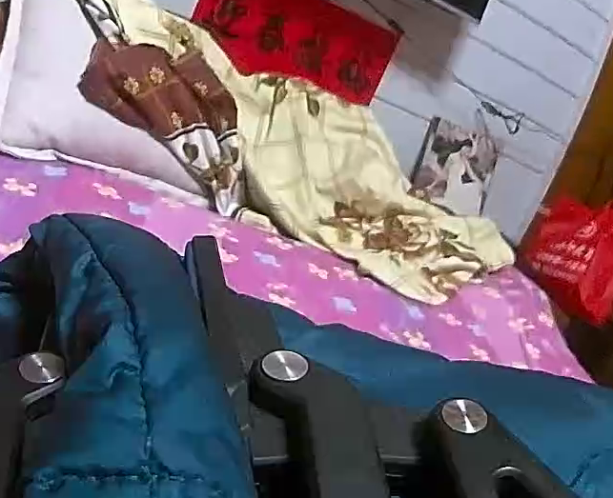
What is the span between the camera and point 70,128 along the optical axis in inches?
31.65

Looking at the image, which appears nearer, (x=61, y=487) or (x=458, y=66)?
(x=61, y=487)

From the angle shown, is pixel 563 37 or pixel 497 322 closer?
pixel 497 322

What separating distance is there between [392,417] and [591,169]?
5.938 feet

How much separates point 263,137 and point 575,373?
2.589 feet

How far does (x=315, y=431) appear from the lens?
0.08 m

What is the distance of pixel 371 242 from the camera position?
116.3 cm

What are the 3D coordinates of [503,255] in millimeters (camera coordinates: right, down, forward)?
(471, 33, 1355)

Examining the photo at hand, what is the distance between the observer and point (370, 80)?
1.40 metres

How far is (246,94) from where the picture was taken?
1199mm

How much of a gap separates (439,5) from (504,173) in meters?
0.57

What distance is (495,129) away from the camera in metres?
1.54

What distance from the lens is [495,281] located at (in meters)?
1.23

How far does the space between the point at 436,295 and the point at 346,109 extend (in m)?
0.52

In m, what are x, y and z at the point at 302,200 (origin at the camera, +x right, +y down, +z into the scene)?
(-0.008, -0.095, 1.167)

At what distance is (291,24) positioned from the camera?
1.29m

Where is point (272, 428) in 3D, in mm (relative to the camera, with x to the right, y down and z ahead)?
(-4, 26, 83)

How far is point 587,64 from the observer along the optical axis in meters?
1.53

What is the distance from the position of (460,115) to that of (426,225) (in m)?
0.42

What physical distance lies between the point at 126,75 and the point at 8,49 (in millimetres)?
204

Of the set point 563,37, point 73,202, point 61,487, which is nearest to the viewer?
point 61,487

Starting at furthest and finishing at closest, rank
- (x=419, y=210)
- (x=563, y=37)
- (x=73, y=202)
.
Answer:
(x=563, y=37), (x=419, y=210), (x=73, y=202)

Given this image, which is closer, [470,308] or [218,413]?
[218,413]
